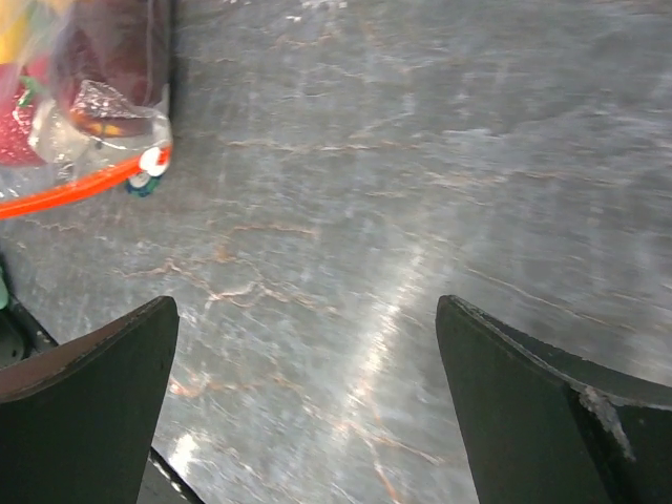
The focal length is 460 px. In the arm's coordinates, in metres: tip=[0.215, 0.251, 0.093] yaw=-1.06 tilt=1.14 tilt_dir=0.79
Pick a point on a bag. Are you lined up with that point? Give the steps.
Bag: at (61, 125)
Spot straight below the gripper: (397, 313)
Gap right in the image ≈ -0.222 m
Gap up in the image ≈ 0.134 m
Image right, in the arm's axes = (cos(yaw), sin(yaw)) = (cos(-1.06), sin(-1.06)) = (0.489, -0.872)
Image up, in the arm's axes = (-sin(yaw), cos(yaw)) = (0.872, 0.489)
Move = gap right · image right + gap up · image up = -0.222 · (0.489, -0.872) + 0.134 · (0.872, 0.489) = (0.008, 0.259) m
Goal = tip + move = (0.215, 0.251) + (0.008, 0.259) = (0.223, 0.510) m
Length of the move = √(0.008² + 0.259²) = 0.259 m
Lined up (within 0.02 m)? 0.259 ≥ 0.02, so no
